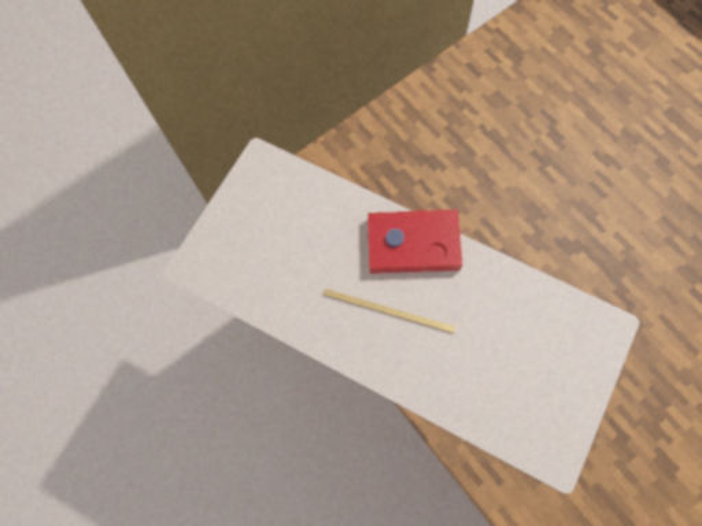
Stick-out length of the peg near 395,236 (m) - 0.008 metres
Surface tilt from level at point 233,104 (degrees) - 90°
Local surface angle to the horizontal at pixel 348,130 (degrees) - 0°
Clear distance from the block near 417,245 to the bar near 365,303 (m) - 0.039 metres
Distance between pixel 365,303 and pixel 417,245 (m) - 0.106 metres
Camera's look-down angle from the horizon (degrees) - 71°
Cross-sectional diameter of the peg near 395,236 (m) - 0.024 metres
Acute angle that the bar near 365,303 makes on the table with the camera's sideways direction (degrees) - 17°
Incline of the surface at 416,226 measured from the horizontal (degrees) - 0°
